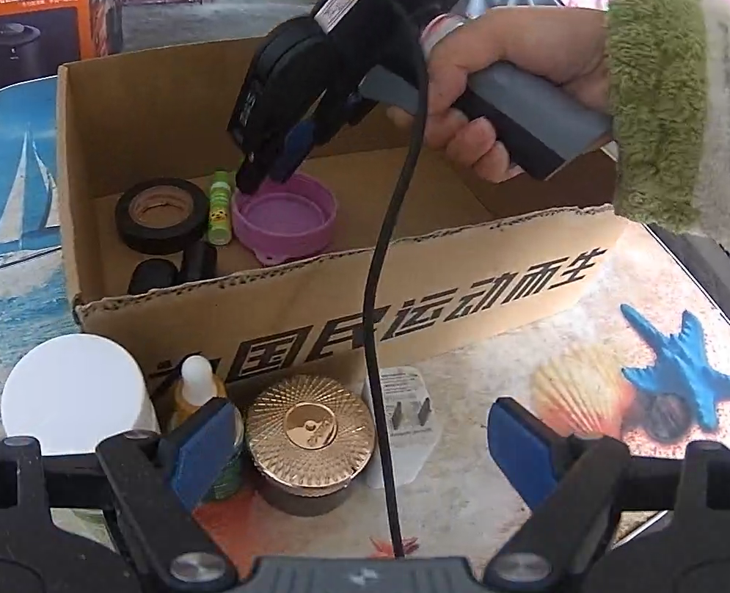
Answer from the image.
Query: i need the depth for the white plug at (403, 409)
Result: 24.6 cm
Query: Please determine how far apart the white cylinder at (74, 395) and the purple lid at (287, 219) are.
Result: 23.9 cm
Query: does the black tape roll at (158, 215) sit further than 21 cm away from the lens
Result: Yes
Query: what's the real distance the gold-lidded jar at (309, 436) to the black tape roll at (158, 215)
Result: 20.8 cm
Query: I need to know if the gold-lidded jar at (309, 436) is closer than 10 cm to the camera.
Result: No
Query: The green glue stick at (219, 209) and the white cylinder at (74, 395): which of them is farther from the lens?
Result: The green glue stick
Query: If I drew a straight line from the cardboard box at (351, 307) to the surface at (410, 319), how long would it be?
Result: 4.3 cm
